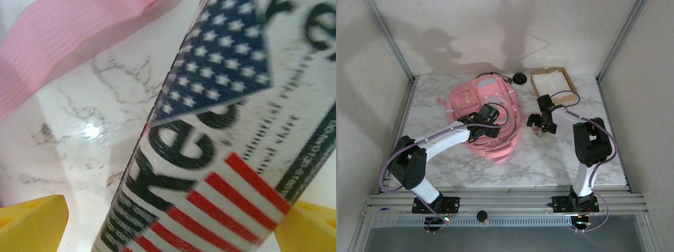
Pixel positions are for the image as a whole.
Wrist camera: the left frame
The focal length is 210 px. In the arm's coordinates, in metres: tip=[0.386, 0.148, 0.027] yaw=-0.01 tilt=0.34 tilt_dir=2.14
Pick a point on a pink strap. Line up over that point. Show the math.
Pink strap: pixel (68, 47)
Where the gripper would land: (169, 207)
Offset right in the image ≈ -0.054 m
Offset up in the image ≈ 0.073 m
Image right, in the arm's axes = (cos(yaw), sin(yaw)) = (cos(-0.01), sin(-0.01)) = (1.000, -0.010)
Image up, in the arm's axes = (-sin(yaw), cos(yaw)) = (0.010, 1.000)
Move = offset right × image right + offset up × image up = -0.054 × (1.000, -0.010) + 0.073 × (0.010, 1.000) = (-0.053, 0.074) m
Target = tip + move = (0.386, 0.148) + (-0.053, 0.074) = (0.333, 0.222) m
Length of the move = √((-0.053)² + 0.074²) = 0.091 m
Lined up before the move (within 0.02 m)? 0.091 ≥ 0.02, so no
